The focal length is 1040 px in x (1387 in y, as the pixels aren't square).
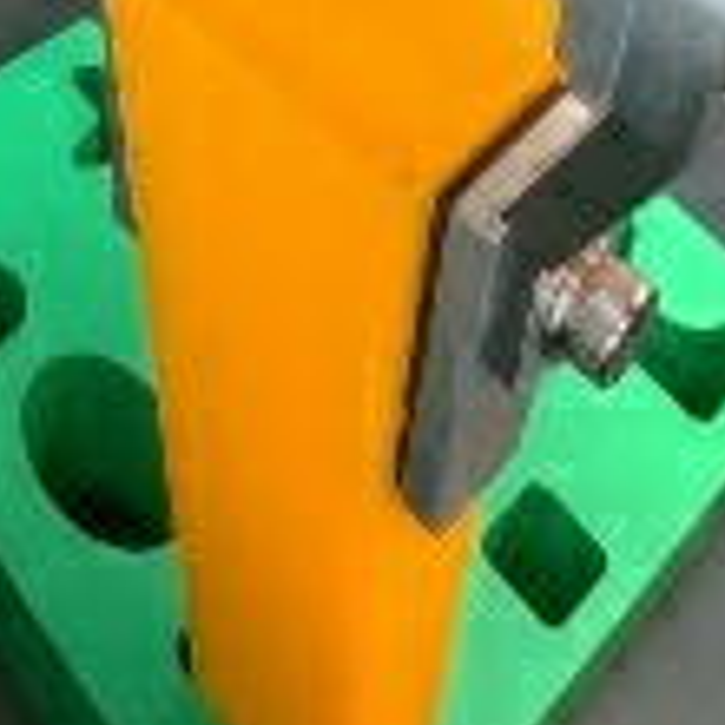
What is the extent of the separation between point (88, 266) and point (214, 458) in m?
0.152

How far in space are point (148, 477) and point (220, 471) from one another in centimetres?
14.6

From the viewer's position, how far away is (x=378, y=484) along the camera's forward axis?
5.64 inches

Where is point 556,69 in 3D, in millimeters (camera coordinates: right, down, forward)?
(21, -24, 120)

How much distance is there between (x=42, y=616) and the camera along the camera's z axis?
0.243m

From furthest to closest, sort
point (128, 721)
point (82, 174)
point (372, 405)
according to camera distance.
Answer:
point (82, 174)
point (128, 721)
point (372, 405)

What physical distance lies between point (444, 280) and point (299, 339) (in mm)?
24

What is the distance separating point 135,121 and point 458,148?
0.158ft

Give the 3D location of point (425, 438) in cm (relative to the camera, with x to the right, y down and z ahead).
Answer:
(0.8, 0.7, 13.2)

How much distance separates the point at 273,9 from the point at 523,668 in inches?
6.75

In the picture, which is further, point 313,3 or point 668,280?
point 668,280

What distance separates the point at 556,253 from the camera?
0.356ft

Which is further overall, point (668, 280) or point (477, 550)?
point (668, 280)

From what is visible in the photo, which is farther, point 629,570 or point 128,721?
point 629,570

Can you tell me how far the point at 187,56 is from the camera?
125mm

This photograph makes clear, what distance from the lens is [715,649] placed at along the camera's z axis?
1.102ft

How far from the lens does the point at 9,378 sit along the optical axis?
27.8 cm

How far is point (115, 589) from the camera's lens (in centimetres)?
25.1

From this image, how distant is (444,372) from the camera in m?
0.124

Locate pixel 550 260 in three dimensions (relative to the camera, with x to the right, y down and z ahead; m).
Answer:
(0.019, -0.007, 0.109)

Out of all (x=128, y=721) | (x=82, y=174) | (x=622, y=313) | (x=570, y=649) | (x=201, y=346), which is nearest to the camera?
(x=622, y=313)

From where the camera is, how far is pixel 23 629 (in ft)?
0.844

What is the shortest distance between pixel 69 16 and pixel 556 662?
11.48 inches
